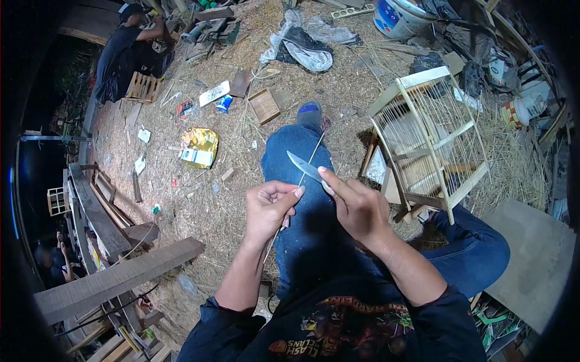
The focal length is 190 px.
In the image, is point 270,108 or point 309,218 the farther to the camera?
point 270,108

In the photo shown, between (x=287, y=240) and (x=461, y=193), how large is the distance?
418 mm

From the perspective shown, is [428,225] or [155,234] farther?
[155,234]

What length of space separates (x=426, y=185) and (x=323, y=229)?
1.524ft

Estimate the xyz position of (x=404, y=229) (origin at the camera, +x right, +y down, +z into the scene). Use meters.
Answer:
(0.510, 0.207, 0.760)

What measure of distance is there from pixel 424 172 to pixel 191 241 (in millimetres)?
1142

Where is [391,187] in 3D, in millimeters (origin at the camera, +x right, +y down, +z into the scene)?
(315, 4, 563)

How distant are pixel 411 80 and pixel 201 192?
105.4 centimetres

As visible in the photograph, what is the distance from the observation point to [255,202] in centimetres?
29.5

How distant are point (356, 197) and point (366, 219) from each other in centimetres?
4.2

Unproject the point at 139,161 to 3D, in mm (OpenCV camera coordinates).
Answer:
(-1271, -200, 1093)

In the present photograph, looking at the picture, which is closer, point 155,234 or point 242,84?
point 242,84

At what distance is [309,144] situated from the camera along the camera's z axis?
0.332 meters

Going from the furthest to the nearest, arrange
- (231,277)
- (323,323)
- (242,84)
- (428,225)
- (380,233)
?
1. (242,84)
2. (428,225)
3. (231,277)
4. (380,233)
5. (323,323)

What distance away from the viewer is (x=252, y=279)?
1.071 feet

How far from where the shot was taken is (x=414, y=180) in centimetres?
54.1

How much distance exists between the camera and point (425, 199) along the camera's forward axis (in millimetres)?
408

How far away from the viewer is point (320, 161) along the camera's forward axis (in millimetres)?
338

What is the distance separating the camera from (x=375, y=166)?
1.904 feet

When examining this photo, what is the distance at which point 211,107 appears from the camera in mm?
923

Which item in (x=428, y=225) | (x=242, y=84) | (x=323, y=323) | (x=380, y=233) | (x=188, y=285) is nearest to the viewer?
(x=323, y=323)

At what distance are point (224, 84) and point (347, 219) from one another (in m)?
0.976

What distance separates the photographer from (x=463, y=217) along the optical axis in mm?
439
